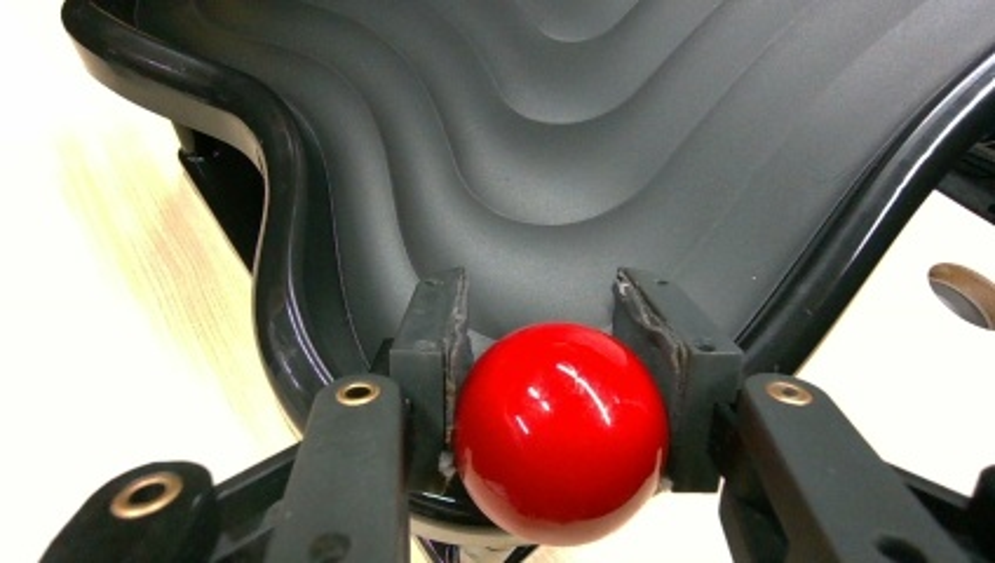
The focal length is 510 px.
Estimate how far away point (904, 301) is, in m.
0.30
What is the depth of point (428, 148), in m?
0.17
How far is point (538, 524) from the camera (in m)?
0.07
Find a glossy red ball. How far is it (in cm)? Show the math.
Location: (559, 430)
Edge pixels: (454, 433), (667, 433)
Apparent size = 667 − 454 = 213 px
Actual size ≈ 3.1 cm
Depth = focal length × actual size / apparent size = 510 × 3.1 / 213 = 7.4 cm
